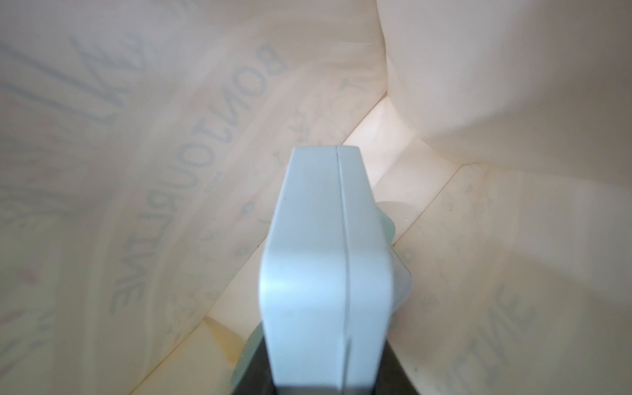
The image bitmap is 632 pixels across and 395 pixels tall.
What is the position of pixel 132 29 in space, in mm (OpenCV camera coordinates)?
(-83, -71, 109)

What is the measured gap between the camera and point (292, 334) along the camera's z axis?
0.201 ft

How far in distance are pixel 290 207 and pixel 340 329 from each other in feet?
0.107

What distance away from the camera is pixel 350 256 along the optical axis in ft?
0.191

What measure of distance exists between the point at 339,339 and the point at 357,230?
26 millimetres

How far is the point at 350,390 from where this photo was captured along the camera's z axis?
0.068 metres

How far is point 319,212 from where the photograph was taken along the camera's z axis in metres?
0.071

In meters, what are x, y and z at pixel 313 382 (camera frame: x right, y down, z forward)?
(-0.001, 0.048, 0.069)

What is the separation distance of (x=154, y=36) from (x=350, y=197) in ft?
0.393

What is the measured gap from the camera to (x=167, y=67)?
4.96 inches

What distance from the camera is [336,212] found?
0.071m

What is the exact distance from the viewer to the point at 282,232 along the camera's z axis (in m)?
0.064

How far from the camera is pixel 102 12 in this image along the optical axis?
99mm

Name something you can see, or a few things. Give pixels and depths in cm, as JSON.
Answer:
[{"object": "pale blue-grey pencil case", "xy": [323, 258], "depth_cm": 5.8}]

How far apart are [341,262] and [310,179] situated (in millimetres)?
34
